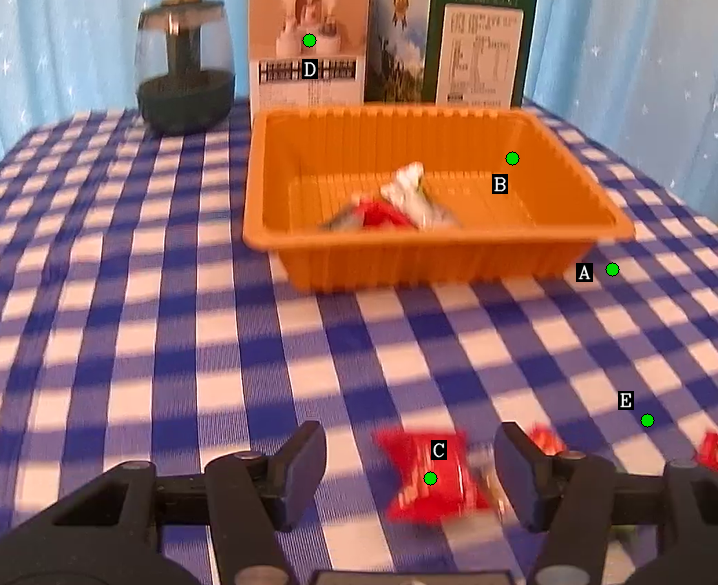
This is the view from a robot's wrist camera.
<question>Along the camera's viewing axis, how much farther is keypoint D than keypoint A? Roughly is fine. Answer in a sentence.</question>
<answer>The range offset of keypoint D beyond keypoint A is 0.12 meters.</answer>
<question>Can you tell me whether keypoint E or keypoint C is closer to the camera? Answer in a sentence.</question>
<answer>Of keypoint E and keypoint C, the lower depth value goes to keypoint C.</answer>
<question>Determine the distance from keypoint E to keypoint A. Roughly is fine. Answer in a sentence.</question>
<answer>The distance from keypoint E to keypoint A is 0.16 meters.</answer>
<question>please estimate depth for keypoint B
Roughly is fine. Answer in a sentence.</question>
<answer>The range from the camera to keypoint B is 0.48 meters.</answer>
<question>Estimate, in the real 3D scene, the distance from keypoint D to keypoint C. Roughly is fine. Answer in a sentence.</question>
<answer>From keypoint D to keypoint C it is 0.48 meters.</answer>
